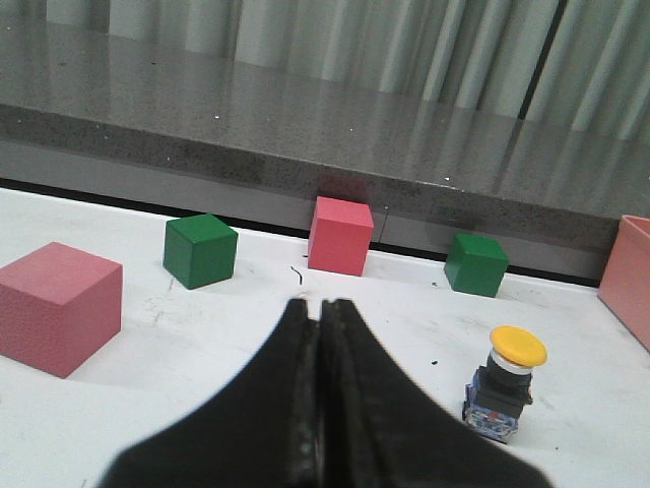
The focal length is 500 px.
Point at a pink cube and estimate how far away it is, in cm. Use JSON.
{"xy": [59, 292], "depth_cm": 31.9}
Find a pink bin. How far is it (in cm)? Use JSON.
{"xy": [624, 292], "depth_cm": 54.9}
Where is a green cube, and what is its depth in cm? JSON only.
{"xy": [199, 243], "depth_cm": 43.5}
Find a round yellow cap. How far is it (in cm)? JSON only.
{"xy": [513, 343], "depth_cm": 34.0}
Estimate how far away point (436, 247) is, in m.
0.604
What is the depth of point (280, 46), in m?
1.122
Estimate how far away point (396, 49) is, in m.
1.102
